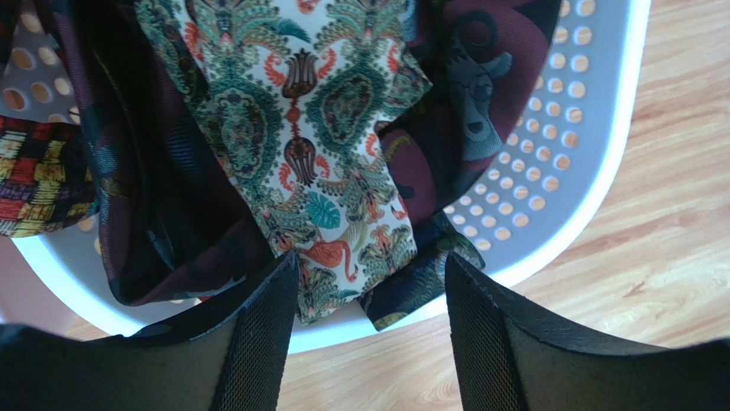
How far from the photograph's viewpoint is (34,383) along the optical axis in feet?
0.121

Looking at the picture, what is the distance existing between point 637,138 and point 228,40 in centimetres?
29.9

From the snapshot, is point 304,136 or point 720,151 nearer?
point 304,136

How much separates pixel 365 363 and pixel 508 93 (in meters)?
0.230

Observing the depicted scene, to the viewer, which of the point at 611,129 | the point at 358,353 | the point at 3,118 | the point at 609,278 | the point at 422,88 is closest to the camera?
the point at 3,118

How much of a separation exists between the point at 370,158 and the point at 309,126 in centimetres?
2.9

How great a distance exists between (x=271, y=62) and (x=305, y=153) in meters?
0.034

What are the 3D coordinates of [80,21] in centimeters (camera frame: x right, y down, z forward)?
(-7.2, -4.7, 9.8)

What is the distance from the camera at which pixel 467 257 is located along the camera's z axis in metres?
0.170

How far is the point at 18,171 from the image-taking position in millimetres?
103

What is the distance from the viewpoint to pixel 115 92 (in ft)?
0.360

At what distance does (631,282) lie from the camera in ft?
1.101

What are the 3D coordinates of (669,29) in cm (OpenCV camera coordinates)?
(20.5, -11.9, 25.2)

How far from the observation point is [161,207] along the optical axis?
130mm

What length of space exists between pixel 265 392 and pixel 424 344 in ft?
0.736

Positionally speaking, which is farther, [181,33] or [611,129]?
[611,129]

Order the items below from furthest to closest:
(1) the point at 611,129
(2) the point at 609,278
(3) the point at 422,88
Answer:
1. (2) the point at 609,278
2. (1) the point at 611,129
3. (3) the point at 422,88

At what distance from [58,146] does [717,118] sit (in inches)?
16.02

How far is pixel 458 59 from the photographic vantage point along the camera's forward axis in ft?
0.483

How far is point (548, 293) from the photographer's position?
1.037 ft

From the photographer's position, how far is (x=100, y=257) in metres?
0.148

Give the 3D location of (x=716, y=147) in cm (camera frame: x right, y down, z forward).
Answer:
(28.4, -4.7, 30.0)

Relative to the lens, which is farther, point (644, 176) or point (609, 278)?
point (609, 278)
